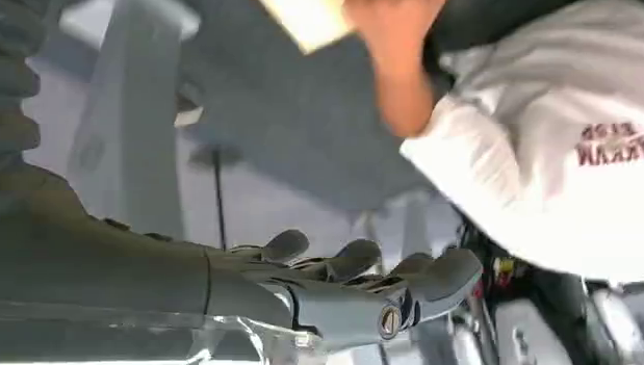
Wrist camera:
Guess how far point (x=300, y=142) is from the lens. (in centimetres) 242.6 centimetres
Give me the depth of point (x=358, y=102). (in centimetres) 214.3 centimetres
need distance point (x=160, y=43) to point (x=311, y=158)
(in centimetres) 138.1 centimetres
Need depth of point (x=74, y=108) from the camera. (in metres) 1.797 metres
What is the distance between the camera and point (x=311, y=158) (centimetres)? 264.1 centimetres
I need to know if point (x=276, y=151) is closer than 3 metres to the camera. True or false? true
